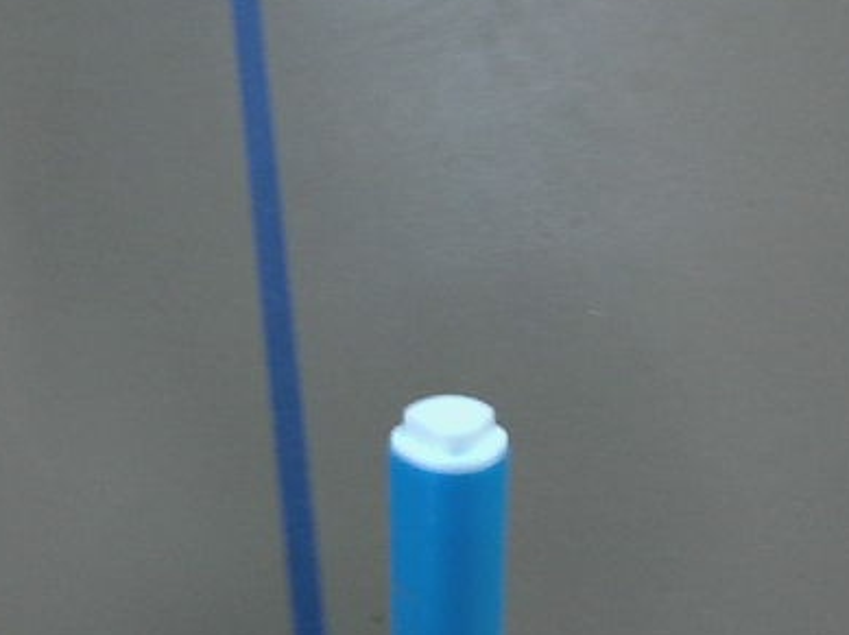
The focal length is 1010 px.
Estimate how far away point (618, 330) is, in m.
0.322
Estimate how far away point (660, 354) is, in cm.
31.9
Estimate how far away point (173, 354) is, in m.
0.335
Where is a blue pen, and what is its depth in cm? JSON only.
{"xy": [450, 450], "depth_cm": 13.3}
